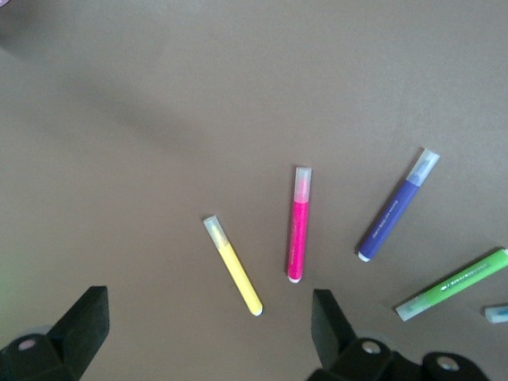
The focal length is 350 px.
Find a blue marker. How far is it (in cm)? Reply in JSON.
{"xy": [427, 161], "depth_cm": 33.4}
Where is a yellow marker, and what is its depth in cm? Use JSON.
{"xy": [215, 229], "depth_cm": 38.2}
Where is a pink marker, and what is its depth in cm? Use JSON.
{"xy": [300, 210], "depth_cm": 36.2}
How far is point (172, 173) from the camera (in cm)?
37.6
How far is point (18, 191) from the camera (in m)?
0.404
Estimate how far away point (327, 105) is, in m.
0.338
